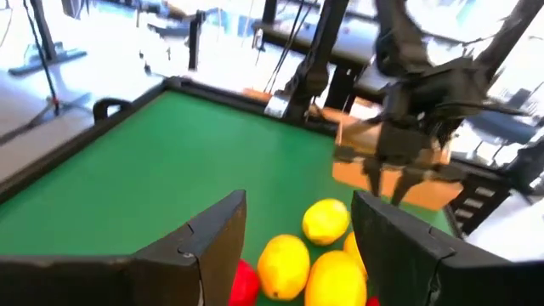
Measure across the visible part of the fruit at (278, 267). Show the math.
Actual size: about 6.5 cm
Opposite edges: (257, 267), (309, 267)
Apparent size = 309 - 257 = 52 px
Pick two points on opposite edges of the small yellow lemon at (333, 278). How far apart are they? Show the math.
Actual size: about 6.5 cm
Opposite edges: (308, 278), (363, 278)
Apparent size = 363 - 308 = 55 px
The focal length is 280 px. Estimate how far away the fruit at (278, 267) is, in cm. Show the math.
Depth = focal length * actual size / apparent size = 280 * 6.5 / 52 = 35.0 cm
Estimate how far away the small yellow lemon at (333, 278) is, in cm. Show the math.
Depth = focal length * actual size / apparent size = 280 * 6.5 / 55 = 33.1 cm
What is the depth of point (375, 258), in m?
0.09
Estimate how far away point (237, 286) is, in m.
0.30
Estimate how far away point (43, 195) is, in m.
0.40
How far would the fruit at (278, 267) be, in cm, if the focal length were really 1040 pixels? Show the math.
Depth = focal length * actual size / apparent size = 1040 * 6.5 / 52 = 130.0 cm
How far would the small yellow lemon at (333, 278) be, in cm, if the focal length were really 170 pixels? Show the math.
Depth = focal length * actual size / apparent size = 170 * 6.5 / 55 = 20.1 cm
